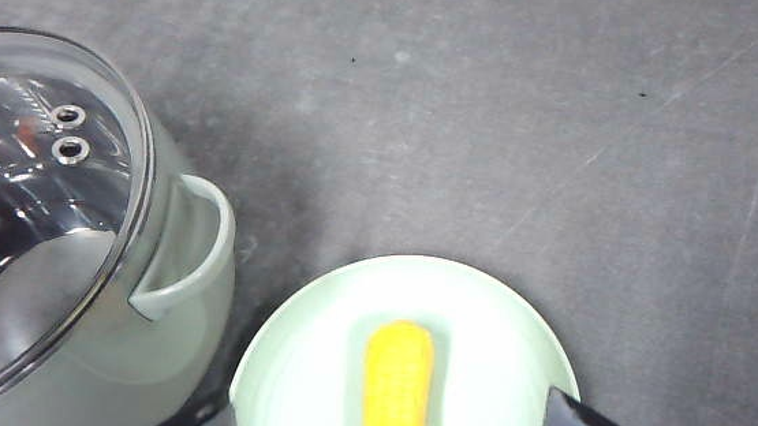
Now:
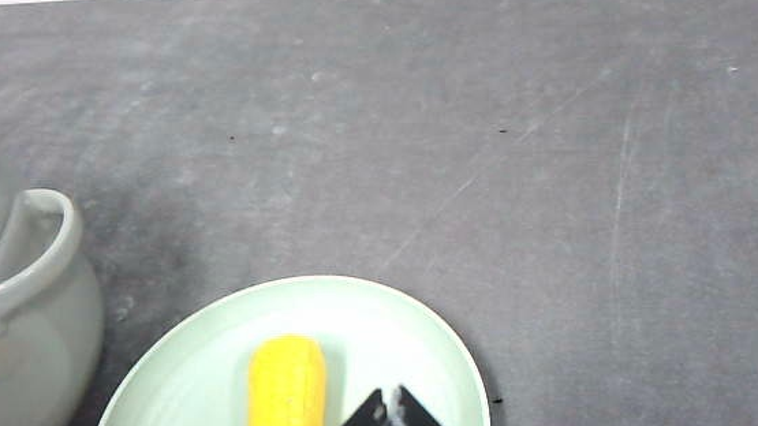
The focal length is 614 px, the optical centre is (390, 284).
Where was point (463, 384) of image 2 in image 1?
hidden
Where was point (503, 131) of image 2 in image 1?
[642, 95]
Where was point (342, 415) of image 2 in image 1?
[443, 399]
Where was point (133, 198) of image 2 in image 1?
[254, 122]
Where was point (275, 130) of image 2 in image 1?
[397, 56]
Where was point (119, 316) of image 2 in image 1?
[244, 256]
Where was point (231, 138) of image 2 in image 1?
[352, 60]
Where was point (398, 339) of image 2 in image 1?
[503, 333]
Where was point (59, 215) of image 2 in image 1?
[210, 202]
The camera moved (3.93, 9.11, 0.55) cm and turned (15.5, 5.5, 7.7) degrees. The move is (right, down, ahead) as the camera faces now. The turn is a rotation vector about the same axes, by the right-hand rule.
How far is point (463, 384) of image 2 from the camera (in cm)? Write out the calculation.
Same point in image 1: hidden, so can't triangulate
Depth ≈ 32.4 cm
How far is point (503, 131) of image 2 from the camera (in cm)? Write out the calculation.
Same point in image 1: (642, 95)
Lens distortion: small
With the camera's turn undone = (642, 95) rotated by (-15.5, -5.5, -7.7) degrees = (551, 244)
Disparity in y = 244 - 131 = 113 px
Pixels from centre = 244 - 284 = -40 px
Depth = (focal length × move down - pixels from centre × move ahead) / disparity = (614 × 9.11 - (-40) × 0.55) / 113 = (5593.54 - (-22)) / 113 = 5615.54 / 113 = 49.7 cm
